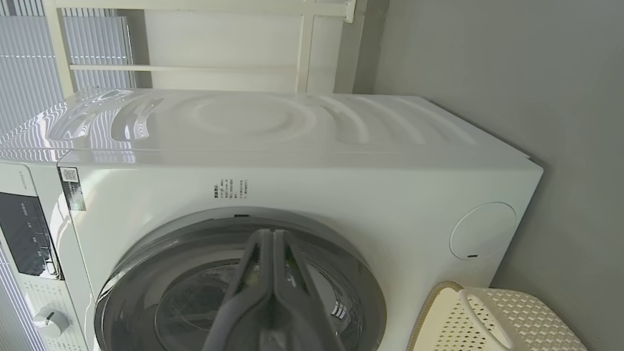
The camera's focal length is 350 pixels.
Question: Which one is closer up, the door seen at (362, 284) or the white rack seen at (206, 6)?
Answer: the door

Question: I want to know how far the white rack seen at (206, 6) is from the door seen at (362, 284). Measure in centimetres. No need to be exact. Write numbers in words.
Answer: eighty-seven centimetres

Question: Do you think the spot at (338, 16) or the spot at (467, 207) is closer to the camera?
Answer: the spot at (467, 207)

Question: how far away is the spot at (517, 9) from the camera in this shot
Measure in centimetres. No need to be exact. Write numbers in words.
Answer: sixty-one centimetres

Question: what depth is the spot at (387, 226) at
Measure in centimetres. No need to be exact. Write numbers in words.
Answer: fifty-two centimetres

